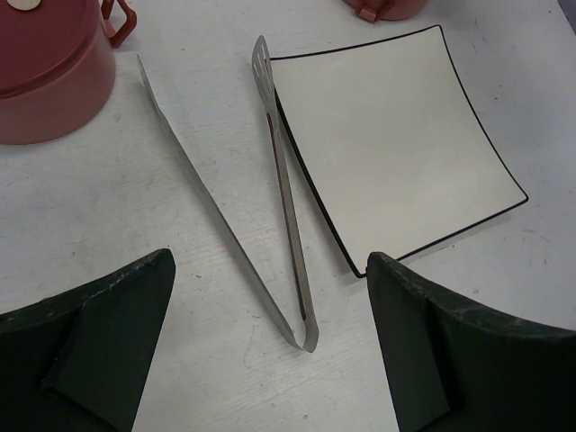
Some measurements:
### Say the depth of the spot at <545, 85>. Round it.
18 inches

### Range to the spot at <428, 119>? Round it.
14 inches

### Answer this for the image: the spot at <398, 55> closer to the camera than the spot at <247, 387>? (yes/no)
No

